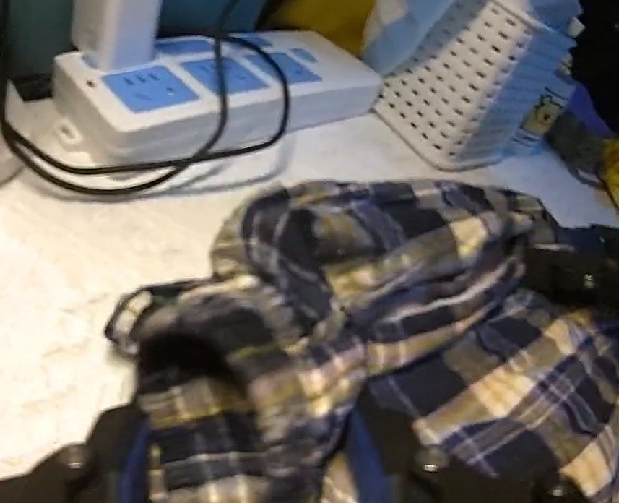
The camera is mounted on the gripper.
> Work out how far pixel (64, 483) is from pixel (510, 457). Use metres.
I get 0.119m.
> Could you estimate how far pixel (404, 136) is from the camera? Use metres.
Close to 0.276m.
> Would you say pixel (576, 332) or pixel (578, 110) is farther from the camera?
Pixel (578, 110) is further away.
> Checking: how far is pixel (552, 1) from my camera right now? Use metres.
Estimated at 0.185m.
